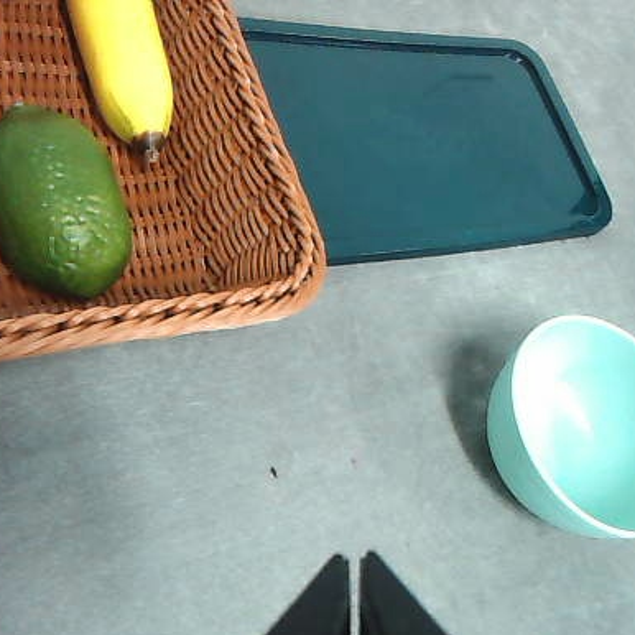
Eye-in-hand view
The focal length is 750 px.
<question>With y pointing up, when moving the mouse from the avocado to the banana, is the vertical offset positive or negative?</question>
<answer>Positive</answer>
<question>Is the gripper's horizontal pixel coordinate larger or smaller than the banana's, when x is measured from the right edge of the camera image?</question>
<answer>Smaller</answer>
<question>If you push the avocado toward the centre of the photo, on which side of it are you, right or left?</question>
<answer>Left</answer>
